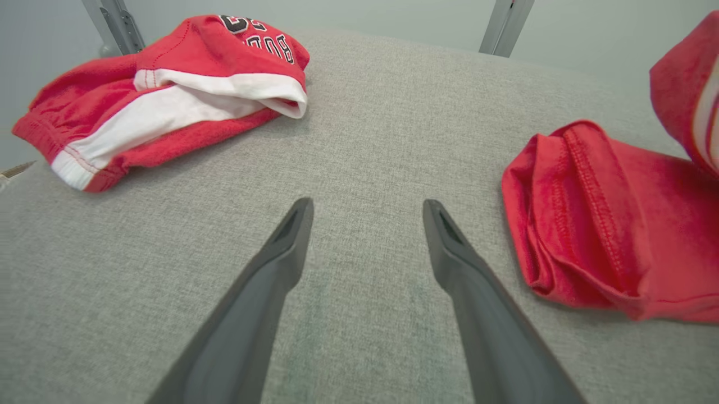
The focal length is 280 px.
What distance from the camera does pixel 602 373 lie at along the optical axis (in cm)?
11.8

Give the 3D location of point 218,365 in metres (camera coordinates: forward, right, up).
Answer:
(0.054, -0.029, -0.036)

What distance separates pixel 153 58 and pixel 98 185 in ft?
0.304

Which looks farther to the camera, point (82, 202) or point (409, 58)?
point (409, 58)

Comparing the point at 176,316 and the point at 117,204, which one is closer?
the point at 176,316

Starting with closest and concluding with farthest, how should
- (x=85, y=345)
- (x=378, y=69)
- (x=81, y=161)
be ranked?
(x=85, y=345), (x=81, y=161), (x=378, y=69)

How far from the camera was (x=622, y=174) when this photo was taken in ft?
0.428

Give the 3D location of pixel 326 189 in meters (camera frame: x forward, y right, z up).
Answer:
(0.172, -0.021, 0.001)

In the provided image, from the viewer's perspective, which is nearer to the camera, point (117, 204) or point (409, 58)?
point (117, 204)

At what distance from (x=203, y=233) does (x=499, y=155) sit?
202 millimetres

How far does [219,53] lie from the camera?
0.590ft

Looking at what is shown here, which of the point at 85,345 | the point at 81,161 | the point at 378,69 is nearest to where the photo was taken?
the point at 85,345

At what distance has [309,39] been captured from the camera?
1.117ft

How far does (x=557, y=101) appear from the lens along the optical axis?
0.263m

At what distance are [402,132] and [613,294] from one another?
154mm

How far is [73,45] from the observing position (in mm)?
482

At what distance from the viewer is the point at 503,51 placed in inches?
24.90

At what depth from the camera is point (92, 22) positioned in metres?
0.499

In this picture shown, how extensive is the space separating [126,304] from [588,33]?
2.773 ft

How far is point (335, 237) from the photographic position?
0.497 feet

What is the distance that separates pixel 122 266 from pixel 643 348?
0.865ft

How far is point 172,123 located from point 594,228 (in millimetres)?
239

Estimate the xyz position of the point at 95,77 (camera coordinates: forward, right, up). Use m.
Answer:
(0.181, -0.185, 0.079)
